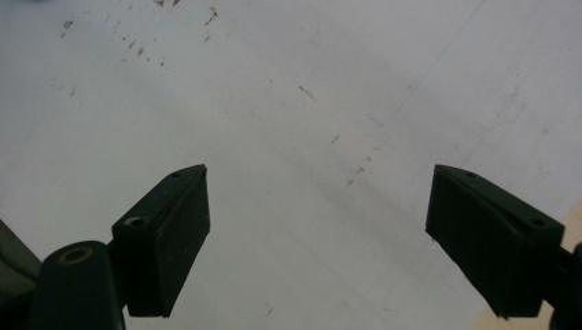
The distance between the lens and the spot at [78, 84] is 10 inches.
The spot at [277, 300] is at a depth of 8 inches.
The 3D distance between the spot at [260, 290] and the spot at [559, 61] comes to 10 inches.
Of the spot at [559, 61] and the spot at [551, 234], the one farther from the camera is the spot at [559, 61].
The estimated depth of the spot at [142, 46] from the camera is 9 inches.
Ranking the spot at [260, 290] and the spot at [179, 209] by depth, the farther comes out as the spot at [260, 290].
